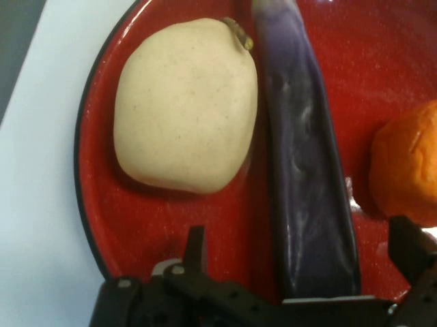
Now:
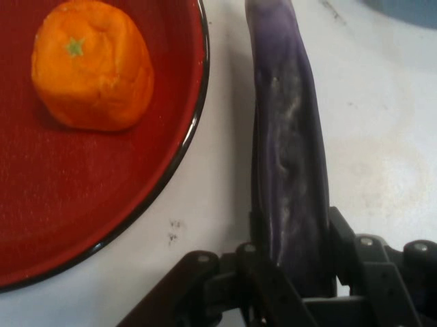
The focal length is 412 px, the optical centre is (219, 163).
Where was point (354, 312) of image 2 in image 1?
on the gripper
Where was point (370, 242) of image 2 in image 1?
out of view
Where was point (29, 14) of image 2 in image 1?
[333, 85]
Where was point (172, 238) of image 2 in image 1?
out of view
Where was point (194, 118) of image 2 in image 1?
out of view
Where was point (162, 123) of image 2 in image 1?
out of view
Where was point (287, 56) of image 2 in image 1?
moved
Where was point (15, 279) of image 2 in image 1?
out of view
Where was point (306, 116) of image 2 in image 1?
moved
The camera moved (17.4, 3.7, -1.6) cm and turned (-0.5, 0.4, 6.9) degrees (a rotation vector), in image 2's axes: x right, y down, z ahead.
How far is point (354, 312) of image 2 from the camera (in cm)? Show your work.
Match in image 1: it moves with the camera, so can't triangulate
Depth by eye ~ 10.8 cm
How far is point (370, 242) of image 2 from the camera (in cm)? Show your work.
Match in image 1: out of view, so can't triangulate
Depth by eye ~ 13.7 cm
